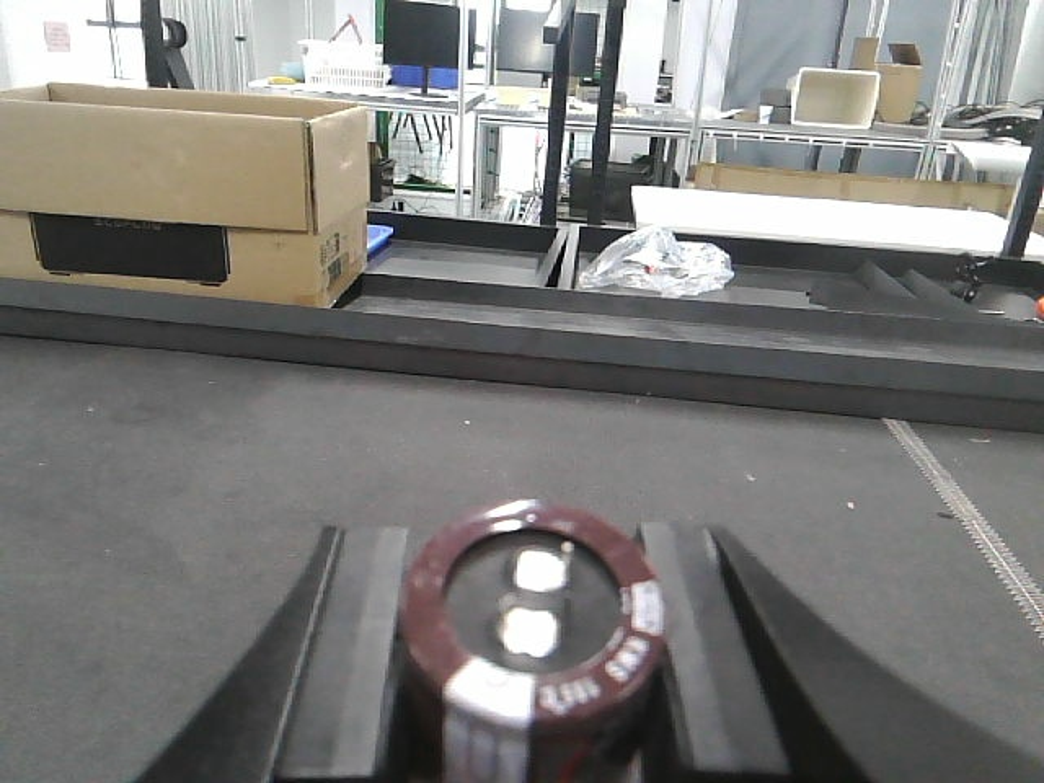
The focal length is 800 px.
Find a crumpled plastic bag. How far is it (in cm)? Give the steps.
Location: (661, 261)
Edges: (598, 255), (731, 268)
Apparent size = √((731 - 598)² + (268 - 255)²) = 134 px
Physical size ≈ 28.0 cm
Depth = focal length · physical size / apparent size = 800 · 28.0 / 134 = 167.2 cm
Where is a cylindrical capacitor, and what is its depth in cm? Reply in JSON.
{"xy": [532, 637], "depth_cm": 8.7}
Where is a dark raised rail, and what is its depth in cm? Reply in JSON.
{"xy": [522, 335], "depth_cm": 96.5}
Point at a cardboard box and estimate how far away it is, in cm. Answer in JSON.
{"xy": [180, 188], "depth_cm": 97.2}
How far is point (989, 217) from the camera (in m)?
2.343
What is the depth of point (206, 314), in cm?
100.1
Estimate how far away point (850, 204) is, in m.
2.448
